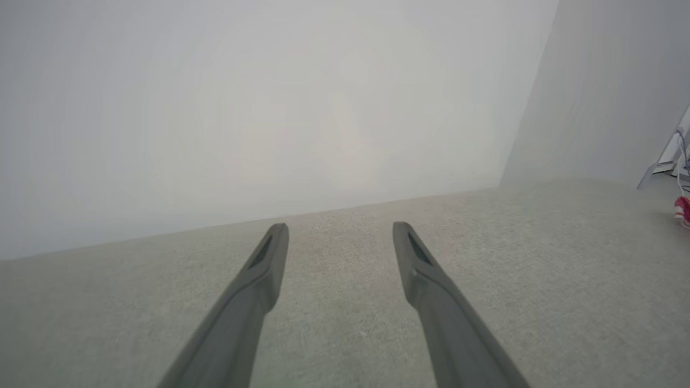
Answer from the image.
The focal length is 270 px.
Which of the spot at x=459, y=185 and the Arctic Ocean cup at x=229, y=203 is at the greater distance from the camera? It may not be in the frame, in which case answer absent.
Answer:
absent
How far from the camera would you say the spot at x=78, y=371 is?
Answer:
15.2 centimetres
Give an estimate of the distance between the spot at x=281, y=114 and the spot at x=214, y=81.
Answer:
10.2 centimetres
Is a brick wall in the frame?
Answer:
no
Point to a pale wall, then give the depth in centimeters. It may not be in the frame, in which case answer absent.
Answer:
x=269, y=108, 40.0 centimetres
